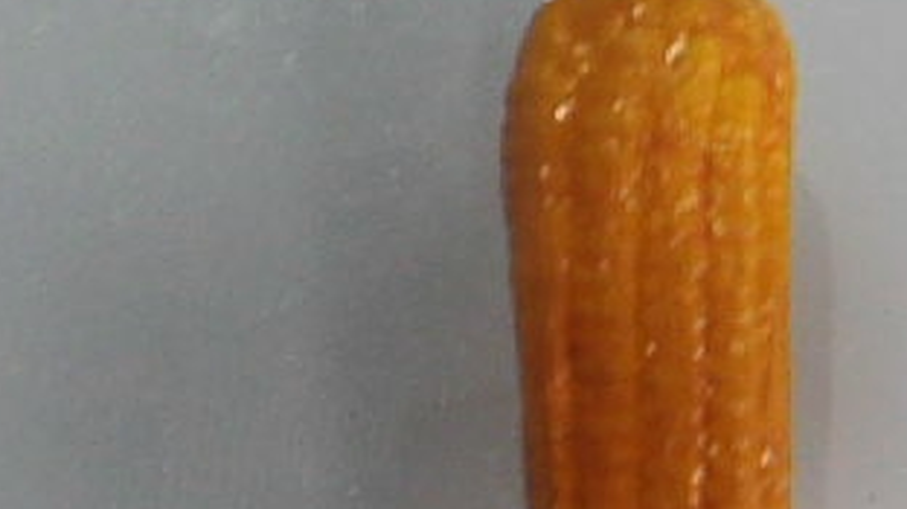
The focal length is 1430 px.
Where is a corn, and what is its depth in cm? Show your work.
Location: (652, 94)
Edge pixels: (524, 404), (789, 404)
Span in the image = 789 − 524 = 265 px
True span ≈ 4.0 cm
Depth = focal length × true span / span in the image = 1430 × 4.0 / 265 = 21.6 cm
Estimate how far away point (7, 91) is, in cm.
24.5
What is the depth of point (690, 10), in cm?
21.0
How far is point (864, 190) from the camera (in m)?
0.25
